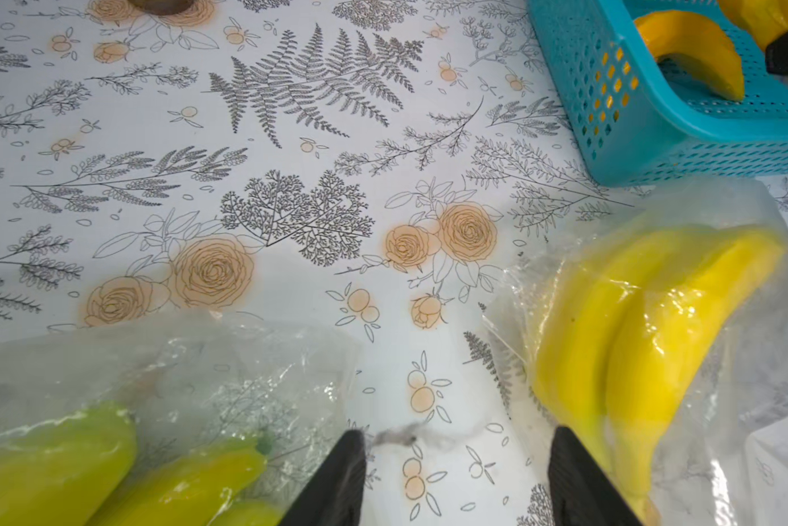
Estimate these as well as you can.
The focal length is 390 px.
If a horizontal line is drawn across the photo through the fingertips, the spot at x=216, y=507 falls below it.
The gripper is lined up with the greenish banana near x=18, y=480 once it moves 0.117 m left and 0.016 m down.
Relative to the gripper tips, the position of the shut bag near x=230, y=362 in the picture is higher.
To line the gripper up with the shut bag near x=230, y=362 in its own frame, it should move 0.110 m left and 0.053 m down.
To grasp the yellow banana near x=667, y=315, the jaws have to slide right.
